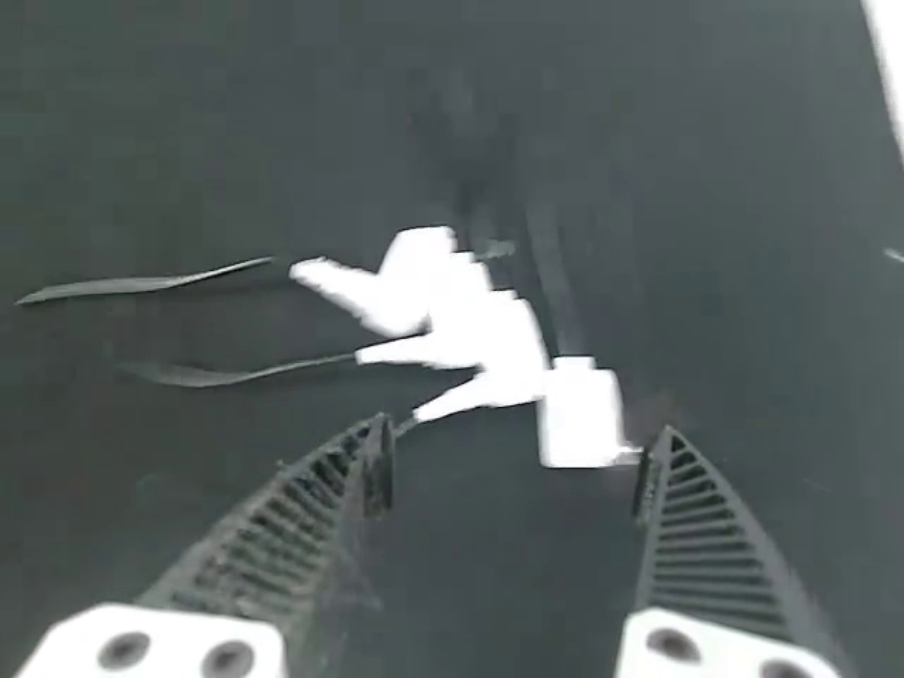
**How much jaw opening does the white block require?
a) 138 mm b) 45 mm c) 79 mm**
b)

